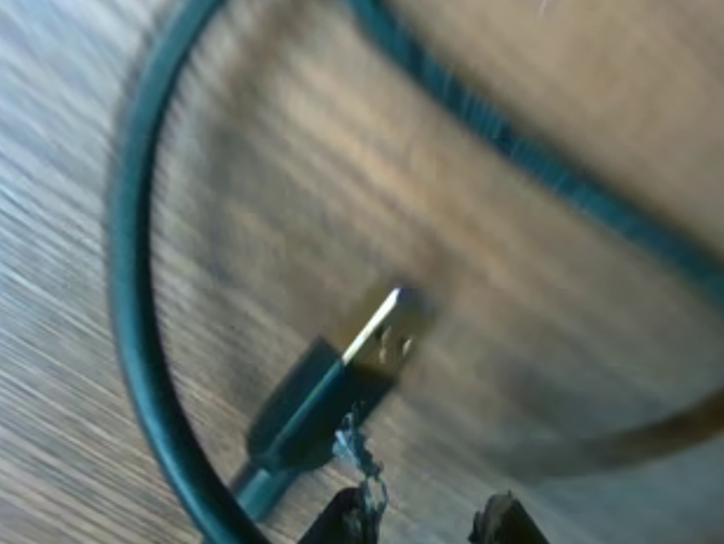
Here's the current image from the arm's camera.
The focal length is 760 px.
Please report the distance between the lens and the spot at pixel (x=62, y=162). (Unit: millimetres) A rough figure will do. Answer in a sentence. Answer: That's 111 mm.
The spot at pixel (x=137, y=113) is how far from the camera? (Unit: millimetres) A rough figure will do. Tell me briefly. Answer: About 108 mm from the camera.
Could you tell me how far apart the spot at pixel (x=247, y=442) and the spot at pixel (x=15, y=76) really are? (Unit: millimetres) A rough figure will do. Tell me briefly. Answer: Roughly 63 mm.
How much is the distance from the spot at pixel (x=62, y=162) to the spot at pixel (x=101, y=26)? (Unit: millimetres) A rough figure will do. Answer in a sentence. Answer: It's about 20 mm.
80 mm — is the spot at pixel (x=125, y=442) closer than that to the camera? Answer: no
